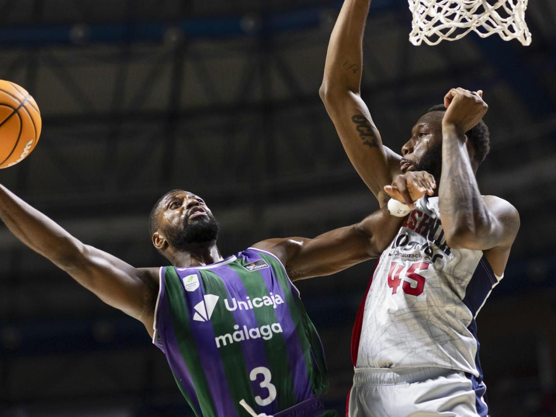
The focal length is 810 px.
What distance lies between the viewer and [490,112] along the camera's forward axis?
1542 centimetres

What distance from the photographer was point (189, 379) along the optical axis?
403 cm

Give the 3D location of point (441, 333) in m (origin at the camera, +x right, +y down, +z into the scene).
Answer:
(0.74, 0.56, 3.62)

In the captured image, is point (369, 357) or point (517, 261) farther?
point (517, 261)

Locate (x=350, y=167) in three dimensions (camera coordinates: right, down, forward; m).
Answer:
(1.34, -0.77, 14.95)

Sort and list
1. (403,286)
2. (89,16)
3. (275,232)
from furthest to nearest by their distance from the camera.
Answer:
(275,232), (89,16), (403,286)

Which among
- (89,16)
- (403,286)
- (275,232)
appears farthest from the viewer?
(275,232)

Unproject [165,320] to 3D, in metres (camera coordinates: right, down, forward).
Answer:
(-0.56, 0.56, 4.00)

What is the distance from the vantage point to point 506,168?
16388 mm

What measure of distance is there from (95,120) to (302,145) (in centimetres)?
418

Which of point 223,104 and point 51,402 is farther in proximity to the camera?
point 51,402

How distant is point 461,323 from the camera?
12.0 feet

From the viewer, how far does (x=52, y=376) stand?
1897 centimetres

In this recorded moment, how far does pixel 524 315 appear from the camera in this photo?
17.6 metres

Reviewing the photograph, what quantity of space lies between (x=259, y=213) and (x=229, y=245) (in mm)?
3391

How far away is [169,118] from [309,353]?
12.1 metres

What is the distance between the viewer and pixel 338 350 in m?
19.0

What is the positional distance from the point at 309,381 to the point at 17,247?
11510 mm

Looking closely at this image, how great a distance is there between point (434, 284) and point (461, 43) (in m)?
11.5

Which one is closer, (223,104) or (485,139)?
(485,139)

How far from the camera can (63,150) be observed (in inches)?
657

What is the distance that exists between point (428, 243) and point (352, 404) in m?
0.85

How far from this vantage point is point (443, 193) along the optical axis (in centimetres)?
341
